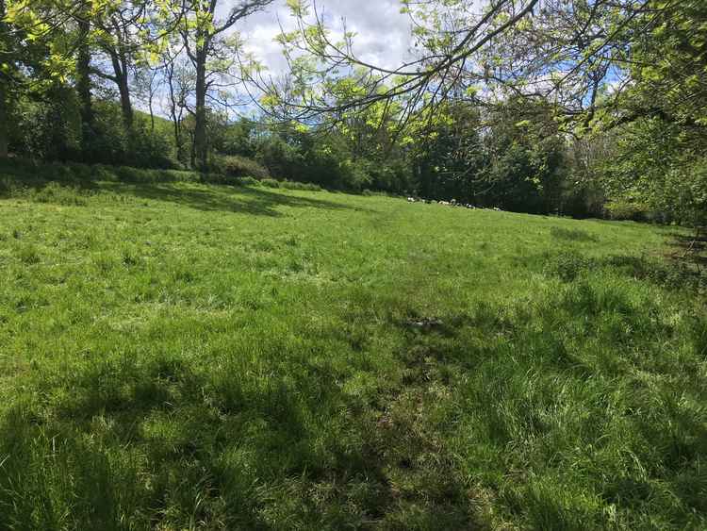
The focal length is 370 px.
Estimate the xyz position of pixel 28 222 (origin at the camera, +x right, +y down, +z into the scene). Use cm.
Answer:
(-744, -99, 857)

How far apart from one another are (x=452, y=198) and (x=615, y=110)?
53555mm

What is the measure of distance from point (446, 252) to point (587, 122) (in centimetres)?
529

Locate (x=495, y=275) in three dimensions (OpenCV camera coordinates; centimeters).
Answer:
(324, 24, 853)

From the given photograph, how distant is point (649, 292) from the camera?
6430 millimetres

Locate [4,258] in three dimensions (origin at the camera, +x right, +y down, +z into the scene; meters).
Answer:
(-5.77, -0.11, 6.17)

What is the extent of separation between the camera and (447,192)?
58.9 metres

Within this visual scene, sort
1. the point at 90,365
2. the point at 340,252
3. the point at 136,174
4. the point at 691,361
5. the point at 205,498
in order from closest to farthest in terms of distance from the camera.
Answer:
1. the point at 205,498
2. the point at 90,365
3. the point at 691,361
4. the point at 340,252
5. the point at 136,174

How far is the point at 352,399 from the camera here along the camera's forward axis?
3.54m

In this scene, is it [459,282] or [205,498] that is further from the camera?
[459,282]

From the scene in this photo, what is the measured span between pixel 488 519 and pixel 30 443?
2963 mm

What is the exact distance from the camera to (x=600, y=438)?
2.81 metres

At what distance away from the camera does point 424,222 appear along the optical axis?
19844 millimetres

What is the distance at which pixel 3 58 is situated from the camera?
1317cm

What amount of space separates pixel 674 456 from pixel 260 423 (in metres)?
3.08

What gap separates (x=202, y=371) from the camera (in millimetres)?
3617

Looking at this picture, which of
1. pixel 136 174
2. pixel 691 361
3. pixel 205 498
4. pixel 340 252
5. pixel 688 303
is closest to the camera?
pixel 205 498

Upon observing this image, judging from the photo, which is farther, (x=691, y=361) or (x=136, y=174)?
(x=136, y=174)

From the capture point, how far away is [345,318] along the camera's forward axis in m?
5.50

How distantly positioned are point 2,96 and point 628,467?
886 inches

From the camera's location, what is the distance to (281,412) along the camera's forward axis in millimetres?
3174

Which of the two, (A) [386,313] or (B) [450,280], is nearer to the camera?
(A) [386,313]

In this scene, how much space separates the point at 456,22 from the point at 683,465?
4.68 m
